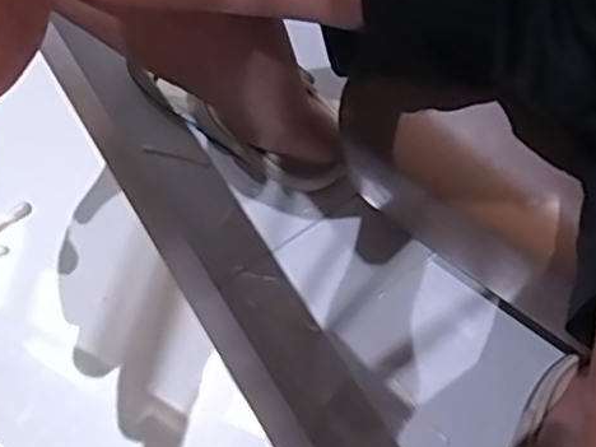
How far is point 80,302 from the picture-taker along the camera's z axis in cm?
29.9

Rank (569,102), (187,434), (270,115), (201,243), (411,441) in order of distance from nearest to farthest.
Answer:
(187,434), (569,102), (270,115), (411,441), (201,243)

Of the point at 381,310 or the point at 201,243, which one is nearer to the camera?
the point at 381,310

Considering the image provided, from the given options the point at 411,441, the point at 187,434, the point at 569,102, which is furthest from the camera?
the point at 411,441

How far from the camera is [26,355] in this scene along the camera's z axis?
29.5 cm

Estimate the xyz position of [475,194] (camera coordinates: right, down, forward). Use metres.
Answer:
(0.116, -0.020, 0.466)

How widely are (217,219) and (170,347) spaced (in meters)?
0.75

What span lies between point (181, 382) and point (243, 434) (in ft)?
0.10

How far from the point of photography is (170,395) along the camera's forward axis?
0.29 m

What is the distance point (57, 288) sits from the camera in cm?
30.1

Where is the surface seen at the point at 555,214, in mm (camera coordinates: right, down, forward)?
(159, -6, 439)

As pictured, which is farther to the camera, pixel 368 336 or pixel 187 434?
pixel 368 336

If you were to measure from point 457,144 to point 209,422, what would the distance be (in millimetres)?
257

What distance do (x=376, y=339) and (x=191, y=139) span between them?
0.26 metres

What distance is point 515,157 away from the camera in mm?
446

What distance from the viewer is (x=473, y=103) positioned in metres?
0.46

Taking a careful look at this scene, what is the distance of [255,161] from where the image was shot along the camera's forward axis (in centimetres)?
65.8

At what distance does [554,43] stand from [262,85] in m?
0.22

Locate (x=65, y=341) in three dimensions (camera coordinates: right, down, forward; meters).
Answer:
(-0.093, 0.046, 0.296)

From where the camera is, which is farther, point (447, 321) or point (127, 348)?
point (447, 321)

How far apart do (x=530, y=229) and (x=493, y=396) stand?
22.5 centimetres

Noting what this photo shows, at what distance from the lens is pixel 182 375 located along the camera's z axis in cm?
28.7

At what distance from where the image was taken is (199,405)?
11.18 inches
